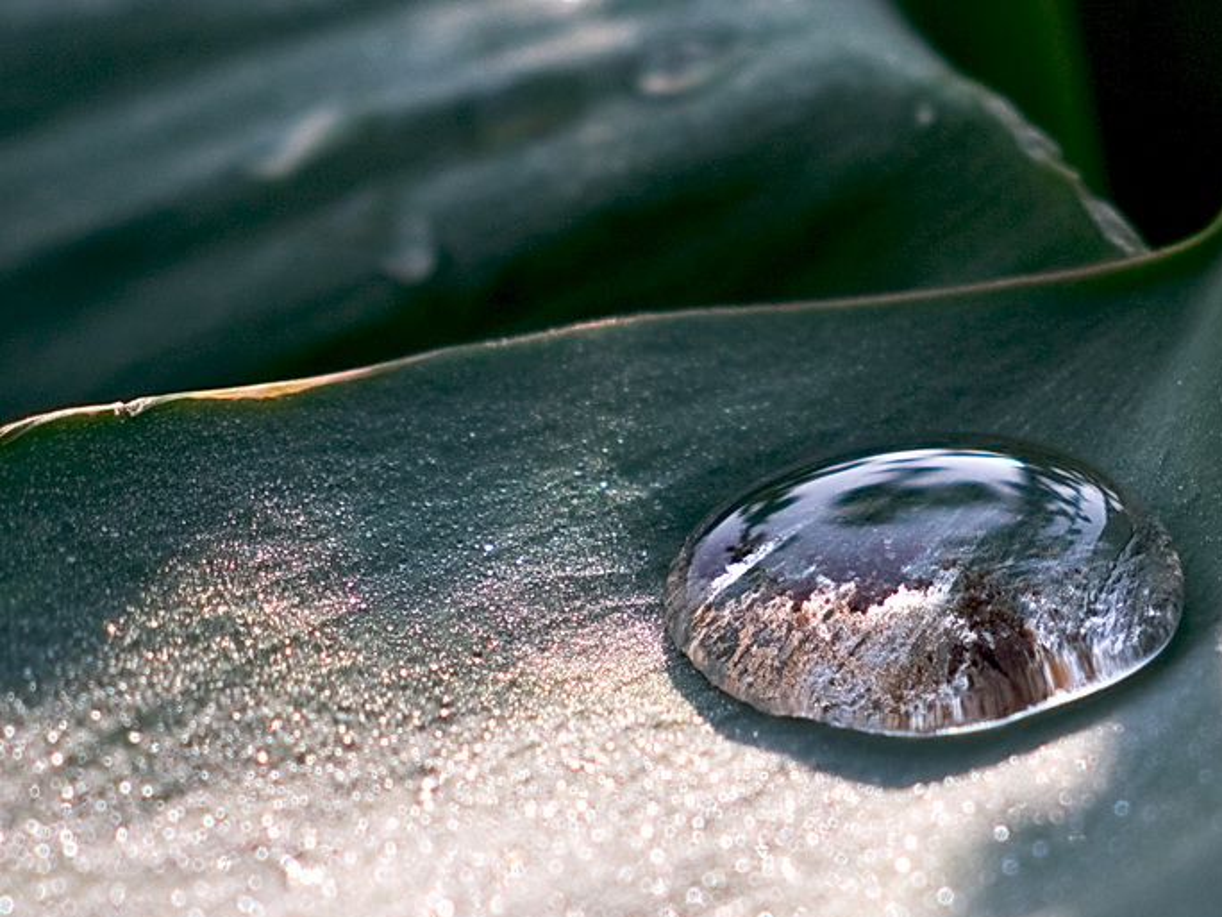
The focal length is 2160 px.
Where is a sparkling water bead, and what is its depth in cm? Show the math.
Pixel: (926, 588)
Opposite edges: (665, 603), (1180, 574)
Apparent size = sqrt((1180 - 665)**2 + (603 - 574)**2) = 516 px
Actual size ~ 1.0 cm
Distance = focal length * actual size / apparent size = 2160 * 1.0 / 516 = 4.2 cm
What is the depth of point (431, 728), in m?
0.039
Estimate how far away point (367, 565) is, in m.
0.043
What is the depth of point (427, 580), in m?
0.042
